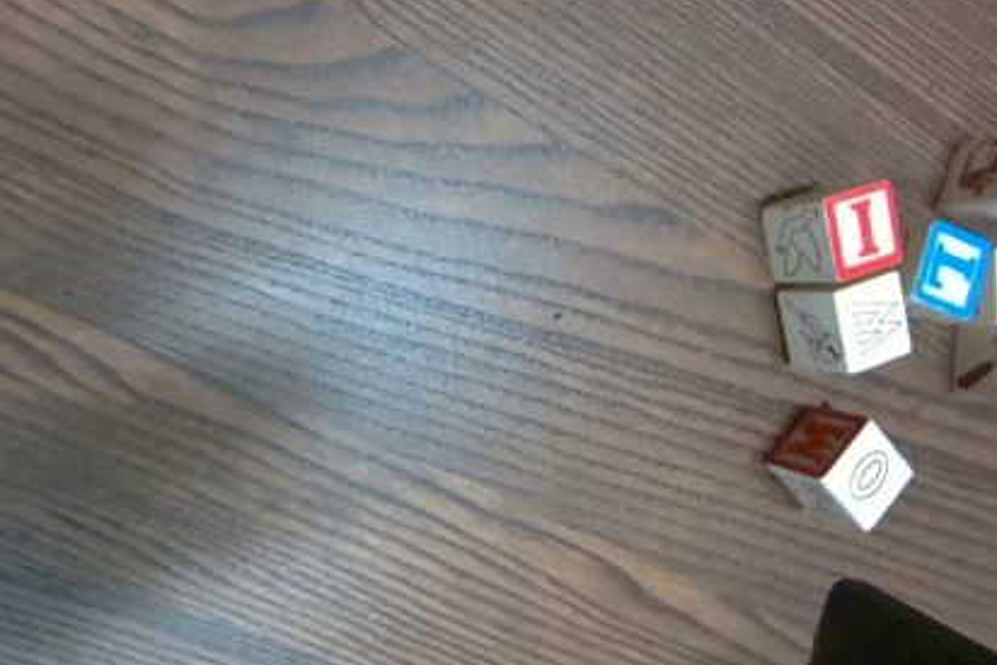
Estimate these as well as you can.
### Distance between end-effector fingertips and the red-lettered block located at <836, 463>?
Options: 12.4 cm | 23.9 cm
23.9 cm

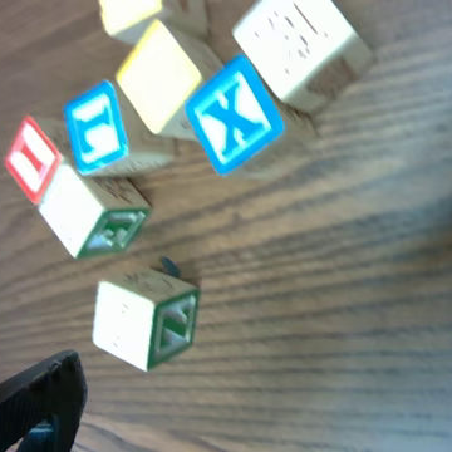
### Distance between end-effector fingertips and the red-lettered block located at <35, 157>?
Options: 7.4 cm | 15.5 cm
15.5 cm

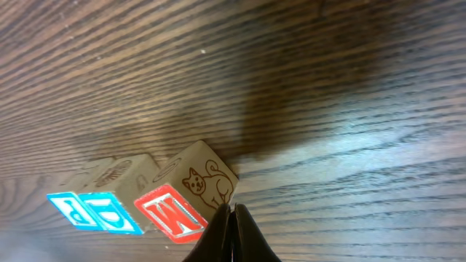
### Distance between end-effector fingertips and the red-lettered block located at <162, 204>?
2.8 cm

